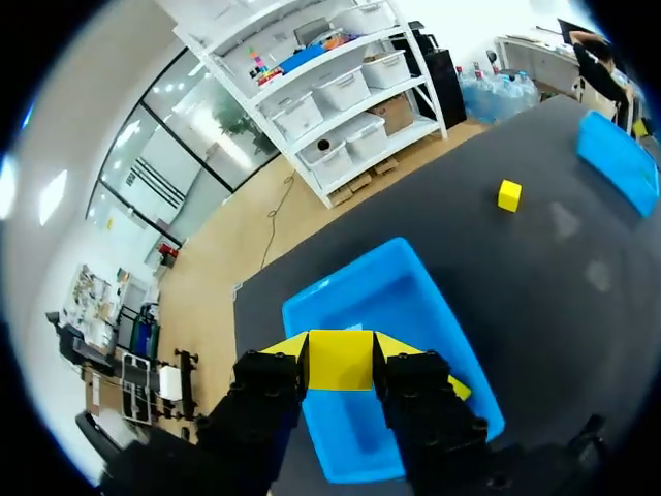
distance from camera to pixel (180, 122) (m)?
Approximately 1.98 meters.
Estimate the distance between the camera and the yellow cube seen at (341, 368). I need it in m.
Approximately 0.11 meters.
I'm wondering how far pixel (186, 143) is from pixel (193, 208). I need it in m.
Approximately 1.12 meters.
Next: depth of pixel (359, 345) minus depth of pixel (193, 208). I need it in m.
Approximately -2.85 meters.
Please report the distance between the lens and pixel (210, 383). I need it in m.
Approximately 1.32 meters.
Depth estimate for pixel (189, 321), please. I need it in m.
Approximately 1.86 meters.
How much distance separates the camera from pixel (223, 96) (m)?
Approximately 2.01 meters.
